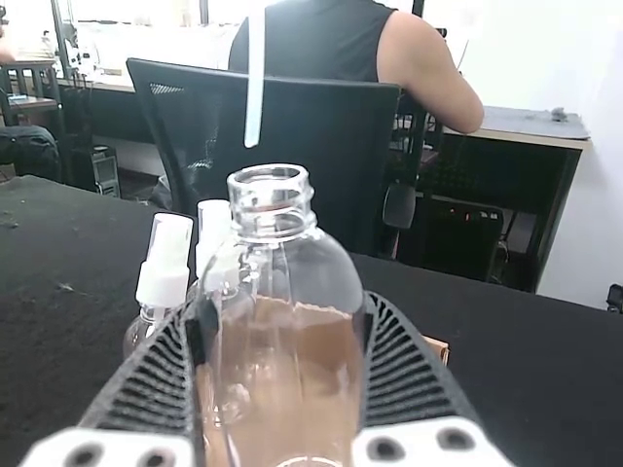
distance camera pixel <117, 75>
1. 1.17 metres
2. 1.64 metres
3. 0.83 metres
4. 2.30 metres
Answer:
4. 2.30 metres
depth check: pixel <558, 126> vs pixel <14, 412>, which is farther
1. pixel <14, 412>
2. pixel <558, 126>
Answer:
2. pixel <558, 126>
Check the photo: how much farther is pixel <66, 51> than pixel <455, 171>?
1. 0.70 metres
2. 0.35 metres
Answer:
2. 0.35 metres
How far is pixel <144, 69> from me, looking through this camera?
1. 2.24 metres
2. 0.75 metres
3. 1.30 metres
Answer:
2. 0.75 metres
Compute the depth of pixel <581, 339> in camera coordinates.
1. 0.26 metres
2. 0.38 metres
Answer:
2. 0.38 metres
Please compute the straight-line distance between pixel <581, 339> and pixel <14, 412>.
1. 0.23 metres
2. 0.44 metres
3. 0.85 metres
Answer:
2. 0.44 metres
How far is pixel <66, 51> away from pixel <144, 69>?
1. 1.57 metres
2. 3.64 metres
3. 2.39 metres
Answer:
1. 1.57 metres
